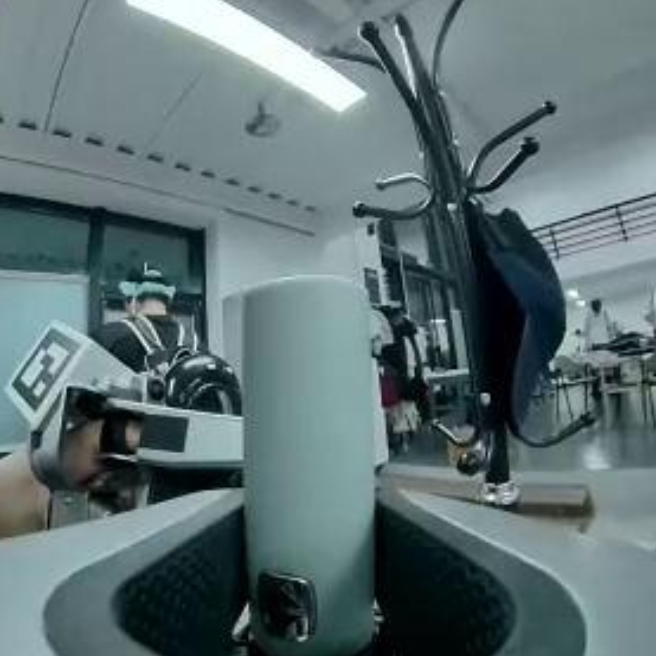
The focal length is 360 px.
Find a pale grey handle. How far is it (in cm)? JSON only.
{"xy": [309, 427], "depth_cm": 8.1}
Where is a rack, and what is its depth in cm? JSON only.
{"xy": [451, 200], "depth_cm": 44.0}
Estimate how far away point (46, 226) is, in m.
2.302
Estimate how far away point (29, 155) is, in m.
1.907
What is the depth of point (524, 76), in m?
1.874
